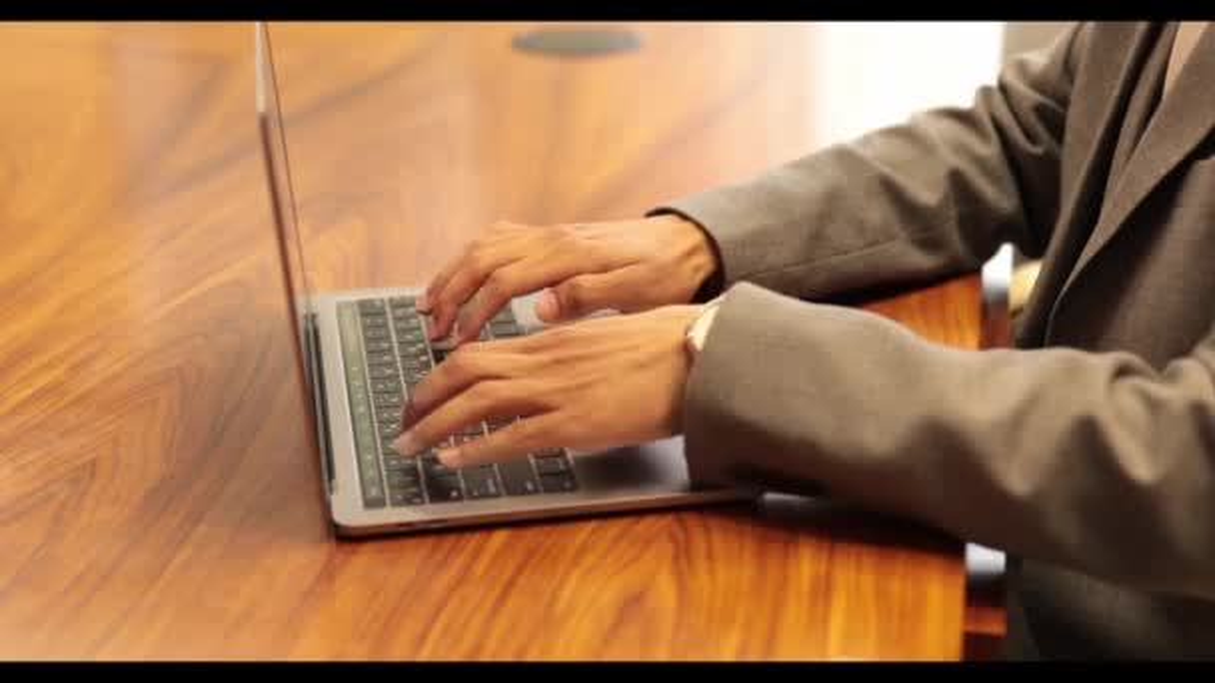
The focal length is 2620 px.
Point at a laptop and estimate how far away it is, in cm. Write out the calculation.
Position in the image: (382, 378)
Edge pixels: (258, 122), (590, 514)
Apparent size = √((590 - 258)² + (514 - 122)²) = 514 px
Physical size ≈ 31.8 cm
Depth = focal length × physical size / apparent size = 2620 × 31.8 / 514 = 162.1 cm
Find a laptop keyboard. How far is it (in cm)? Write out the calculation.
Position in the image: (382, 400)
Edge pixels: (338, 304), (494, 498)
Apparent size = √((494 - 338)² + (498 - 304)²) = 249 px
Physical size ≈ 16.0 cm
Depth = focal length × physical size / apparent size = 2620 × 16.0 / 249 = 168.4 cm
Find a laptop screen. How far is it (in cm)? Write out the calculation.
Position in the image: (282, 182)
Edge pixels: (258, 22), (302, 342)
Apparent size = √((302 - 258)² + (342 - 22)²) = 323 px
Physical size ≈ 20.1 cm
Depth = focal length × physical size / apparent size = 2620 × 20.1 / 323 = 163.0 cm
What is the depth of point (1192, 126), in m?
1.668
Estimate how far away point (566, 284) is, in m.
1.784
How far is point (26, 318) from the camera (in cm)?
189.0
